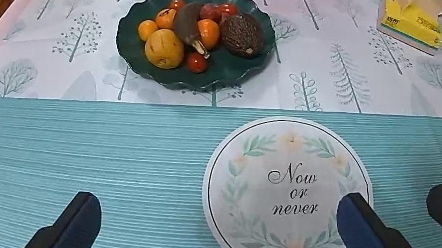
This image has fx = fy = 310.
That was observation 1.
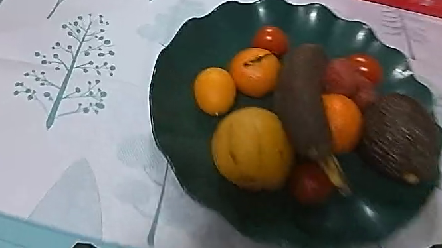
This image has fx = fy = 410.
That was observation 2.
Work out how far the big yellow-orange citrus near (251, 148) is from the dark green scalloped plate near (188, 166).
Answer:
Approximately 4.6 cm.
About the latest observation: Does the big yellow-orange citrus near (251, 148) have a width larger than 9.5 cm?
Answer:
No.
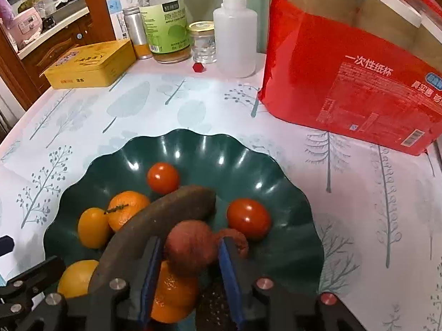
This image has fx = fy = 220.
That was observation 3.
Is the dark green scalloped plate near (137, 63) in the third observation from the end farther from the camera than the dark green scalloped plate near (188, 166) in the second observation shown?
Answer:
Yes.
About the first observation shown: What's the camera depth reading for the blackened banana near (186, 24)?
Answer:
Approximately 38.9 cm.
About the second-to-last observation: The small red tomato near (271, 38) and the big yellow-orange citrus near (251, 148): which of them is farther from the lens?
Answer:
The small red tomato.
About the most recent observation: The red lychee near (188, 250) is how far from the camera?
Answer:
Approximately 11.3 cm.
